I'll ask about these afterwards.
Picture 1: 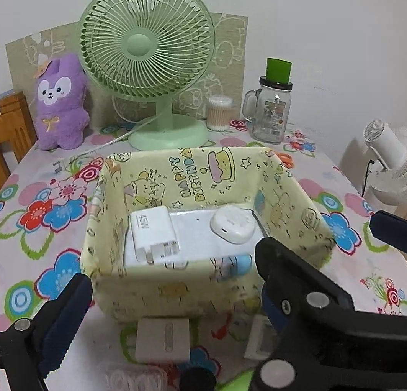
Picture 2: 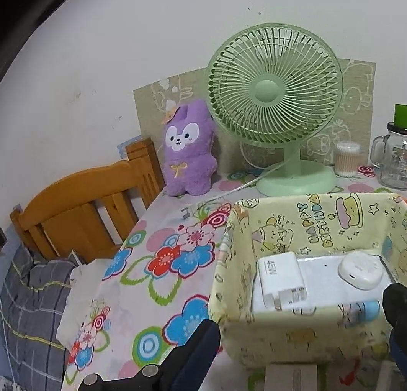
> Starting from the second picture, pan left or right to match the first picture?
Right.
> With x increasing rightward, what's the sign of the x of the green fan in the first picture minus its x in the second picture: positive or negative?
Negative.
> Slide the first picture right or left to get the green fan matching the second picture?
Right.
